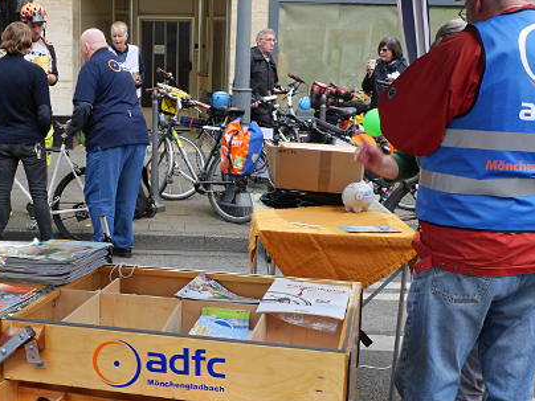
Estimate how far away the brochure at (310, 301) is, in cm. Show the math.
Edges: (263, 295), (349, 303)
Actual size ≈ 31.8 cm
Size in the image = √((349 - 263)² + (303 - 295)²) = 86 px
Focal length ≈ 800 px
Distance from the camera = focal length × actual size / size in the image = 800 × 31.8 / 86 = 295.8 cm
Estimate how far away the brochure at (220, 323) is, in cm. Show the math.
Edges: (191, 327), (251, 332)
Actual size ≈ 21.7 cm
Size in the image = √((251 - 191)² + (332 - 327)²) = 60 px
Distance from the camera = focal length × actual size / size in the image = 800 × 21.7 / 60 = 289.3 cm
